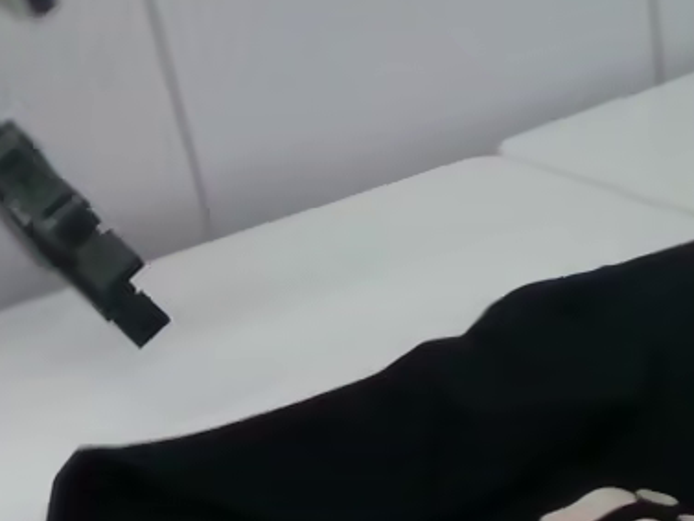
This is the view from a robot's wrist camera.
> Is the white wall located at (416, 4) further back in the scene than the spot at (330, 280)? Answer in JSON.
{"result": true}
